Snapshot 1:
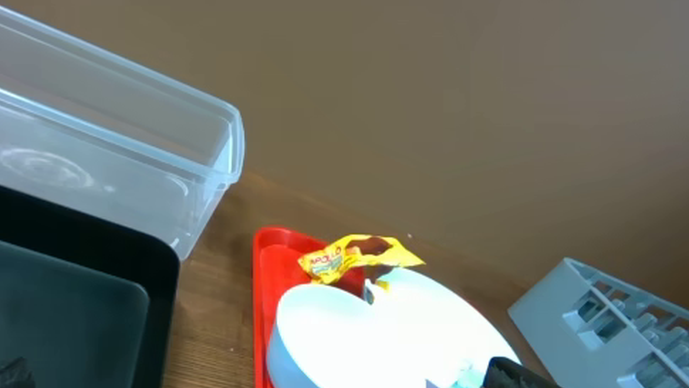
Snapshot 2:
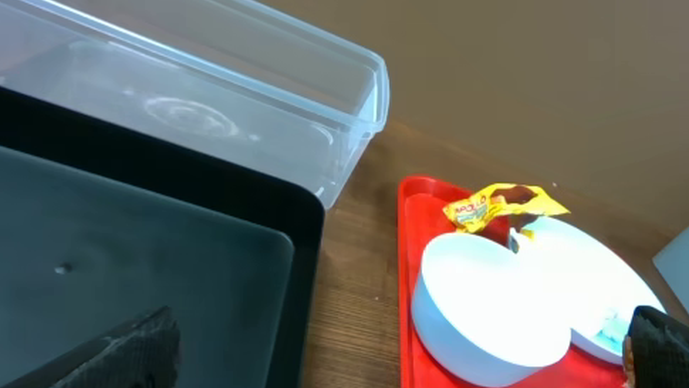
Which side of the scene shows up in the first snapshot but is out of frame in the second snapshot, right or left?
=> right
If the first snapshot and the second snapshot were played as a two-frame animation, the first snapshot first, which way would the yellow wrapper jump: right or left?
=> right
